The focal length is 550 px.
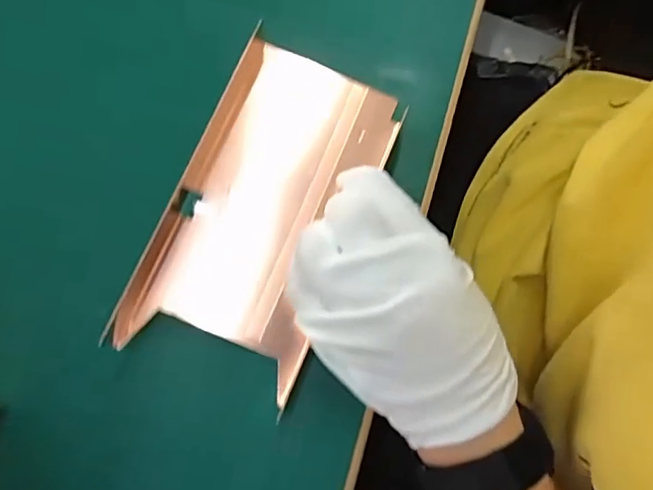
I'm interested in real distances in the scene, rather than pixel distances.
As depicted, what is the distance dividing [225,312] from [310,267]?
0.064 m

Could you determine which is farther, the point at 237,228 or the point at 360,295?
the point at 237,228

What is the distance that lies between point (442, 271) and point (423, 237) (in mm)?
16

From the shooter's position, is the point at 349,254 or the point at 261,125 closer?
the point at 349,254

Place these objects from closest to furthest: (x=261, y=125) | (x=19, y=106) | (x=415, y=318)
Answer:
(x=415, y=318) < (x=261, y=125) < (x=19, y=106)

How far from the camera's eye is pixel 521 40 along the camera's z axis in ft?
2.629

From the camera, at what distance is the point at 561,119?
39.4 cm

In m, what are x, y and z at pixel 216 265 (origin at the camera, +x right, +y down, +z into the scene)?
(-0.054, 0.010, 0.271)

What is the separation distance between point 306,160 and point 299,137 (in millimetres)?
13

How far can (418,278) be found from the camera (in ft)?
0.699

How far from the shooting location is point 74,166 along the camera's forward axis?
1.421ft

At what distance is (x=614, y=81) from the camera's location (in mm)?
409

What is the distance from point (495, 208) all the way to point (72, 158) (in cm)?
32.5

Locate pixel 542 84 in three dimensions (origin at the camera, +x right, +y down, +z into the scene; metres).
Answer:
(0.198, -0.147, 0.499)

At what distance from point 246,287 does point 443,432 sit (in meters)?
0.114

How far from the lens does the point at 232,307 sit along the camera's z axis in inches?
10.56

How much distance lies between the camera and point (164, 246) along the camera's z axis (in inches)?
10.49

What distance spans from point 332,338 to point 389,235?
49 mm

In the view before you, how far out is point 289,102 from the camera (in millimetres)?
286

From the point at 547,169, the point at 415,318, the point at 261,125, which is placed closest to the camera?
the point at 415,318

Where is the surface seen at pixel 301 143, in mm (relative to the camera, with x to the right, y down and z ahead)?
(-13, -53, 288)

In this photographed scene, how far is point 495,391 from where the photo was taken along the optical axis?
237 millimetres

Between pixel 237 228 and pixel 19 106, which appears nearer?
pixel 237 228
